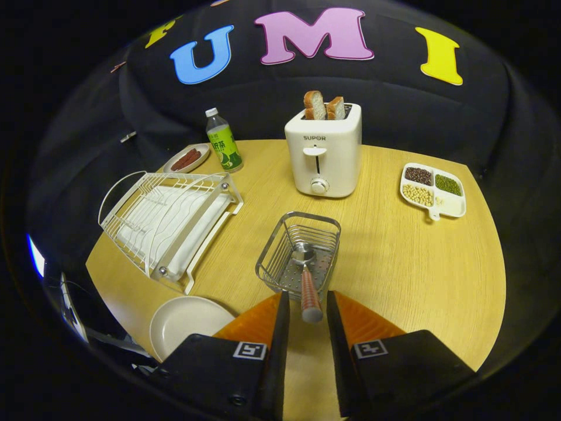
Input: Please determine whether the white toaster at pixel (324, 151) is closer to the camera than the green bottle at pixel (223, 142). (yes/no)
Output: yes
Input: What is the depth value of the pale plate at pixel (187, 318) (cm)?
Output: About 24 cm from the camera.
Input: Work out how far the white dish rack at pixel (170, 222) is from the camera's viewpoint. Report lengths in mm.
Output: Maybe 405 mm.
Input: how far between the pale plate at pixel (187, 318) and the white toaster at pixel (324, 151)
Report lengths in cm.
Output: About 38 cm.
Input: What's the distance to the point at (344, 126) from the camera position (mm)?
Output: Depth: 260 mm.
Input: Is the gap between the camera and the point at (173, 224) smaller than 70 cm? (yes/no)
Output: yes
